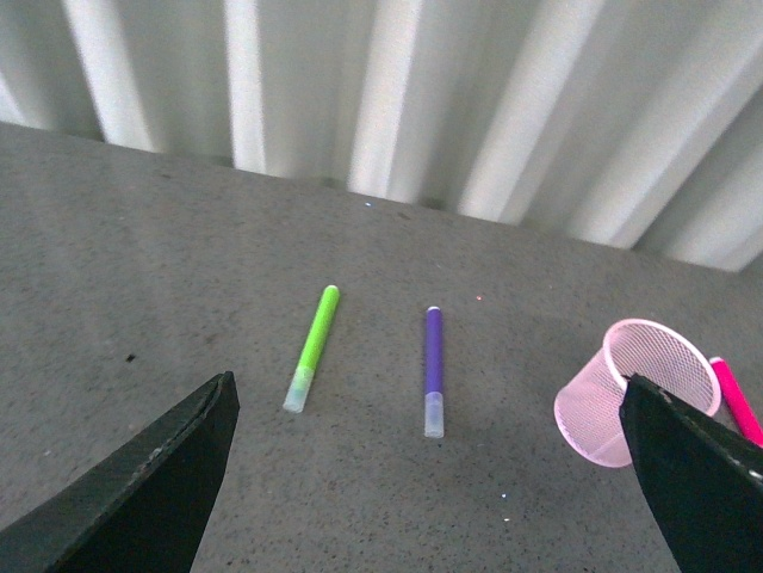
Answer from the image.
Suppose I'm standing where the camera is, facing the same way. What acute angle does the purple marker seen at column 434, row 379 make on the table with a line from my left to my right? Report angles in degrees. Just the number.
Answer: 86
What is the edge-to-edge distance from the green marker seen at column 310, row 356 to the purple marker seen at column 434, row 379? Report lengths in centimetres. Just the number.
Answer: 8.5
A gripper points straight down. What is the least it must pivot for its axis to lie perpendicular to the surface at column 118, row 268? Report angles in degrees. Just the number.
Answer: 0
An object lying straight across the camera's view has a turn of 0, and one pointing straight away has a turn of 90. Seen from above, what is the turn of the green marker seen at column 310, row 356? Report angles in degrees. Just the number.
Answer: 79
